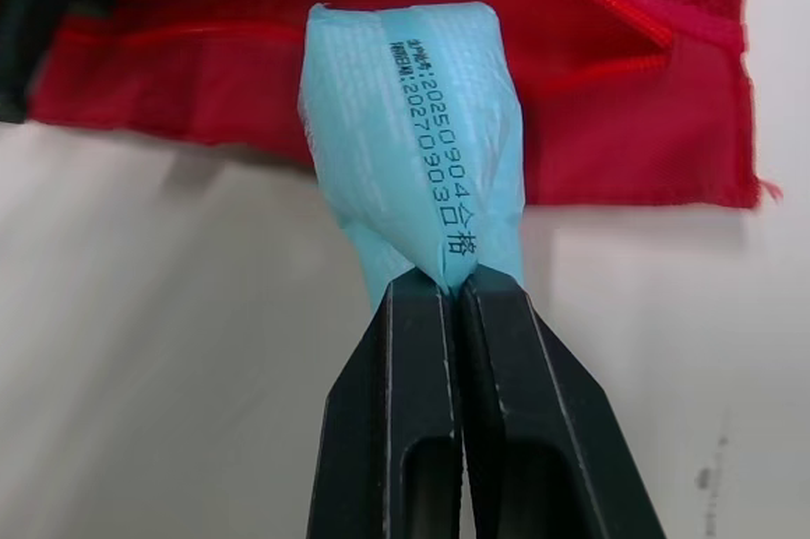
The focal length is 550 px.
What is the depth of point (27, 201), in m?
0.165
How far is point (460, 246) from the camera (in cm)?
8.8
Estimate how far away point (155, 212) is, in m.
0.157
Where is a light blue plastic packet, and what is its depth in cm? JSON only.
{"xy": [408, 126], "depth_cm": 9.8}
